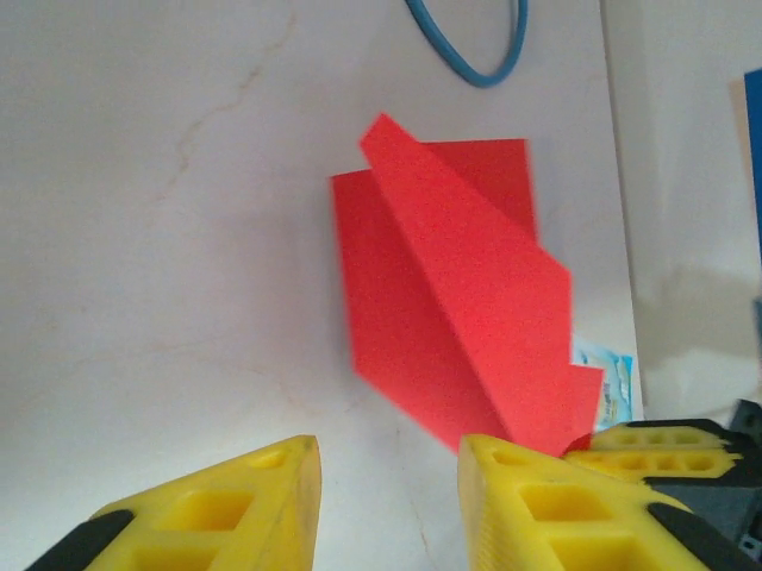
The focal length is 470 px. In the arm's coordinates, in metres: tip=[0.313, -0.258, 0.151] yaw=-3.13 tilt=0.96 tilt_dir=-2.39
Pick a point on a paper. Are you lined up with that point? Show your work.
Paper: at (453, 297)
Going straight down, the gripper lands at: (147, 406)
Offset right in the picture ≈ 0.086 m
Offset up in the picture ≈ 0.042 m
Picture right, in the arm's axes = (cos(yaw), sin(yaw)) = (cos(-3.13), sin(-3.13)) = (-1.000, -0.012)
Picture up, in the arm's axes = (-sin(yaw), cos(yaw)) = (0.012, -1.000)
Move = offset right × picture right + offset up × picture up = 0.086 × (-1.000, -0.012) + 0.042 × (0.012, -1.000) = (-0.085, -0.043) m
New position = tip + move = (0.313, -0.258) + (-0.085, -0.043) = (0.228, -0.301) m
Length of the move = √((-0.085)² + (-0.043)²) = 0.095 m
Lined up (within 0.02 m)? 0.095 ≥ 0.02, so no
